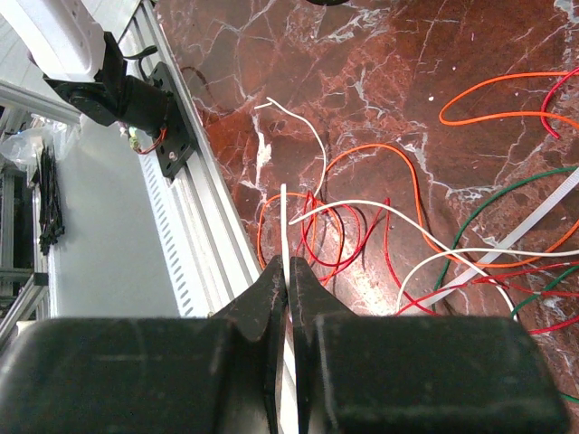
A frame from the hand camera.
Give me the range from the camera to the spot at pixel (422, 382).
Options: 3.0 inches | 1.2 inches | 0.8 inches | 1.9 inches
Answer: 1.2 inches
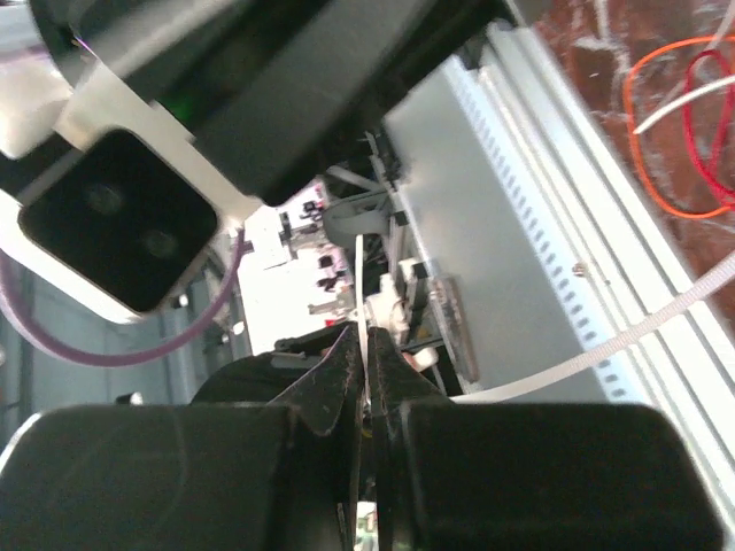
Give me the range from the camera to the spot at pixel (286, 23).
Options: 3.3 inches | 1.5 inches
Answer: 3.3 inches
